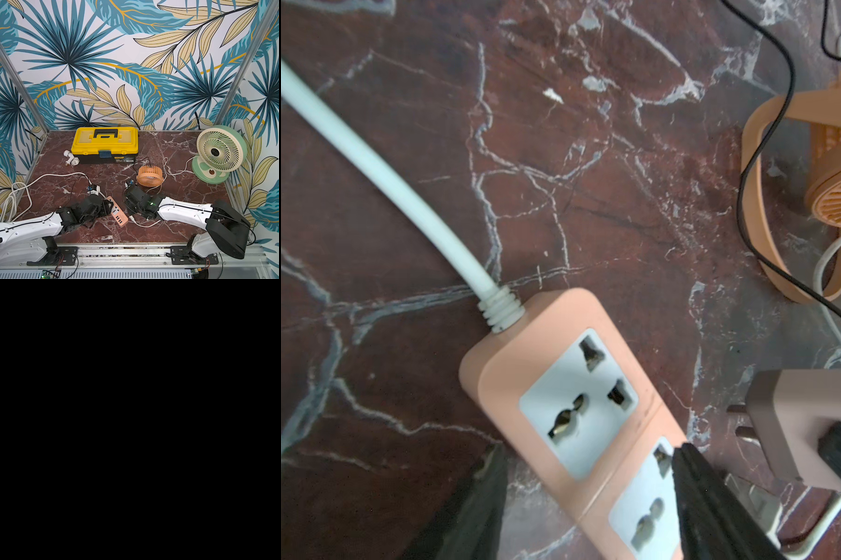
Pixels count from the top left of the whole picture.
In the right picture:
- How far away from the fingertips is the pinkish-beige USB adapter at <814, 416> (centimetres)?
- approx. 9.2 centimetres
